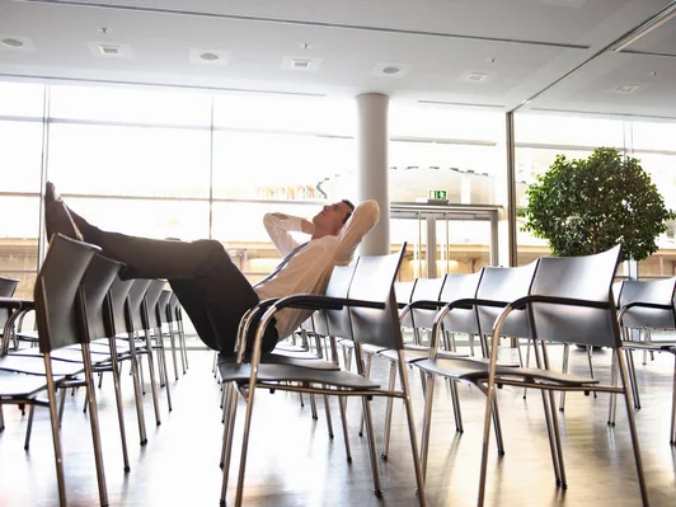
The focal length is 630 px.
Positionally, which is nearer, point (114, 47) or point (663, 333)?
point (114, 47)

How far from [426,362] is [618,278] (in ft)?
22.8

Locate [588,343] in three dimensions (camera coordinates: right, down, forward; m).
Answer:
(0.82, 0.29, 2.05)

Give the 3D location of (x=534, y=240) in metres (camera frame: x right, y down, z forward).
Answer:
(2.78, -0.18, 8.90)

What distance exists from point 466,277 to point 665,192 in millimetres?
4238

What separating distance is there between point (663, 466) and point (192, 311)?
1.88 metres

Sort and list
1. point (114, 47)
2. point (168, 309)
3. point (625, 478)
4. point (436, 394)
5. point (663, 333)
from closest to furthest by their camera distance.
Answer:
point (625, 478) < point (436, 394) < point (168, 309) < point (114, 47) < point (663, 333)

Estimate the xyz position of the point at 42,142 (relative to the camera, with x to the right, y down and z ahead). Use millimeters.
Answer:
(-3868, -1448, 8329)

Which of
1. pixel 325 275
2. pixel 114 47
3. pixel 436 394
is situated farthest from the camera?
pixel 114 47

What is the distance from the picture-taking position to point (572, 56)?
701 cm

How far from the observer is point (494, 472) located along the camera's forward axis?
90.3 inches

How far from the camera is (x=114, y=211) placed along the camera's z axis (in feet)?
27.9

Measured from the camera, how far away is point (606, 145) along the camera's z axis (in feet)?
26.3

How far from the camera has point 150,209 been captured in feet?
28.4

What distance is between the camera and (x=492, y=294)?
10.8 feet

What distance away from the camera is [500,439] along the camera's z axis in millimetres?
2621

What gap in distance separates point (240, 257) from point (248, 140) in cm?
164

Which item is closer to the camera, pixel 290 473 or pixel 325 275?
pixel 290 473

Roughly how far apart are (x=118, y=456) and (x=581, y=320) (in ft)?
6.07

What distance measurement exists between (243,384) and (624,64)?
669cm

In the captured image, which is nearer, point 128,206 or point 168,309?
point 168,309

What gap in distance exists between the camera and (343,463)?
2.42 meters

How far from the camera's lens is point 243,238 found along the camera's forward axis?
877cm
